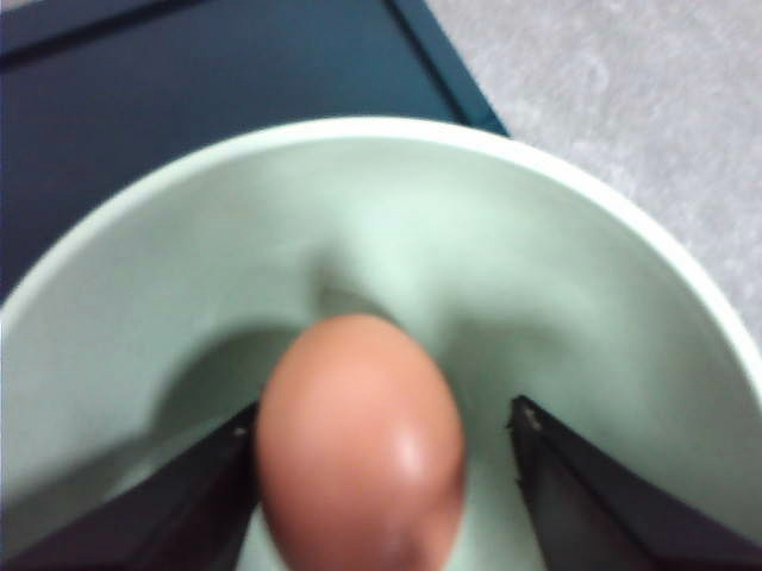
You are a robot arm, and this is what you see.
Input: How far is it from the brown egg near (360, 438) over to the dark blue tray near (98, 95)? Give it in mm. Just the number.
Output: 121
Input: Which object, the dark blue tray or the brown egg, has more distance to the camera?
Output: dark blue tray
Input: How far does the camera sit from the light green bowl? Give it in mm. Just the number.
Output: 109
